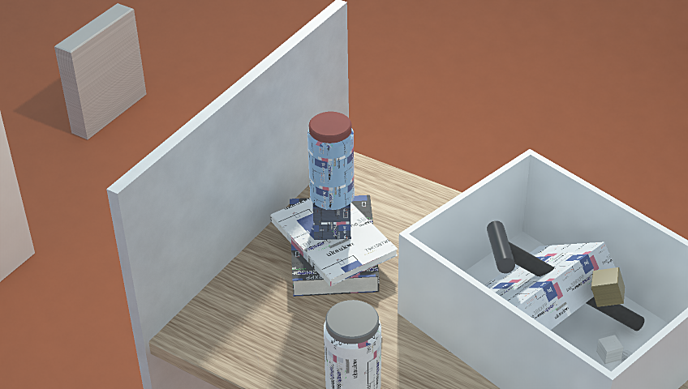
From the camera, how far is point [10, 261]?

about 319 cm

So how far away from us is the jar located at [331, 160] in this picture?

about 187 cm

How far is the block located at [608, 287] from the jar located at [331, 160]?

about 46 cm

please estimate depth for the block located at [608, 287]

about 178 cm

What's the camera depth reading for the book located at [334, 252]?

about 197 cm

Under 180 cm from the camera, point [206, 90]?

no

